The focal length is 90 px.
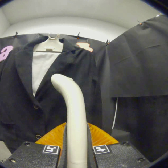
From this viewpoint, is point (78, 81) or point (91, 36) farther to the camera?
point (91, 36)

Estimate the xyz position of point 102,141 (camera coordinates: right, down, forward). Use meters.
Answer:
(0.023, 0.076, 0.076)

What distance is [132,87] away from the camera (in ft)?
1.793

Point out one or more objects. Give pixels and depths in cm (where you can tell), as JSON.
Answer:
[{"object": "dark jacket", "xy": [22, 98], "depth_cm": 21.5}, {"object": "upright steamer", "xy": [73, 117]}, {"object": "hanger", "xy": [50, 44]}]

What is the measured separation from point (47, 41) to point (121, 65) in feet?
1.994

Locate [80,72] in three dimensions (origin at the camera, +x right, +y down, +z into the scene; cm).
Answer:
(-1.3, -4.9, 30.5)

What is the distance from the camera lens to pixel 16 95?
0.695 feet

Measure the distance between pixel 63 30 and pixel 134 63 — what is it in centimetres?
92.7

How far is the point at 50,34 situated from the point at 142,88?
3.604 feet

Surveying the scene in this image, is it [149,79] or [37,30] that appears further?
[37,30]

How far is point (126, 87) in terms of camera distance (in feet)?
1.953

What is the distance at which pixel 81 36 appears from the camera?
0.908 metres

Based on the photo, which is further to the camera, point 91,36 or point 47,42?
point 91,36

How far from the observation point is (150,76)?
40.8 centimetres

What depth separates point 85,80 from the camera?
30.2cm

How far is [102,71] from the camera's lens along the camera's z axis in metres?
0.891

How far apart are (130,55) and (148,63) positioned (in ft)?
0.630

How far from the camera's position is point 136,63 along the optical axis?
20.66 inches
